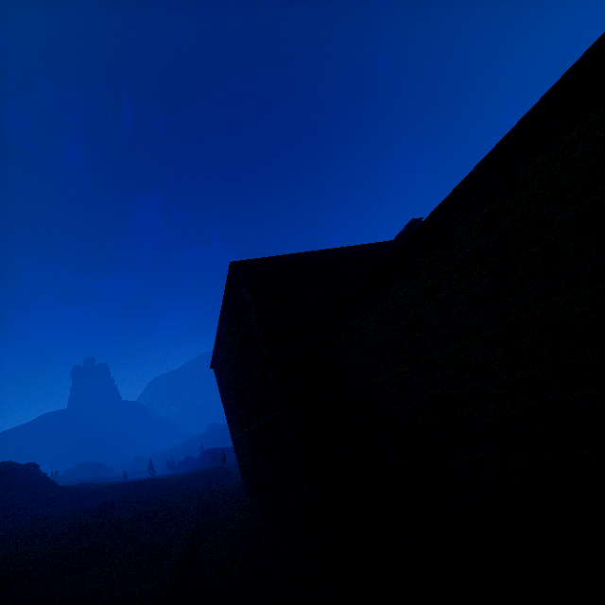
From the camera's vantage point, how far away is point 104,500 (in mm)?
36875

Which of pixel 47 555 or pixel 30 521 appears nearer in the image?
pixel 47 555

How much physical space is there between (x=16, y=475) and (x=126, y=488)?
1510cm

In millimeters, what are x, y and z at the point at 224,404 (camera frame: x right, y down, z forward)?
(-6216, 8099, 24109)

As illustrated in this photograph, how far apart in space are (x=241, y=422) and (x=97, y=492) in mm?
38026

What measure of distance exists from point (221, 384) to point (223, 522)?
9554 mm

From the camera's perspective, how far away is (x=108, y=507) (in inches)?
1268

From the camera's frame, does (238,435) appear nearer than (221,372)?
Yes

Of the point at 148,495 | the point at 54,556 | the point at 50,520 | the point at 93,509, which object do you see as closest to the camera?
the point at 54,556

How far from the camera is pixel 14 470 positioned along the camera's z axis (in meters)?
42.2

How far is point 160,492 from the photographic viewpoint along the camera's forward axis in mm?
37188

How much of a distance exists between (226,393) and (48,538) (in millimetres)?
14527

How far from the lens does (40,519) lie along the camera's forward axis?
98.3 ft

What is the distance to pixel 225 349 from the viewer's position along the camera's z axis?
18.8m

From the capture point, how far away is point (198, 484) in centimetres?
4162

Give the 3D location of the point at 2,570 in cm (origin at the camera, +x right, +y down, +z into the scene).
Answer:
(-1428, 1275, 1439)

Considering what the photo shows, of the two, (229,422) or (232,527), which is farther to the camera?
(229,422)

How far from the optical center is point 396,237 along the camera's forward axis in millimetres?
20000

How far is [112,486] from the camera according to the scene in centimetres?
4478

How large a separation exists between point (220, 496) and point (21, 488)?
30.0m

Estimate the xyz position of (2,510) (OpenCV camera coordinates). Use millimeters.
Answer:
(-31998, 22222, 32250)

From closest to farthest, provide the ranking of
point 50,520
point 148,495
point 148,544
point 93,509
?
1. point 148,544
2. point 50,520
3. point 93,509
4. point 148,495

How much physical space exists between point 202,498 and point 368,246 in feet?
102
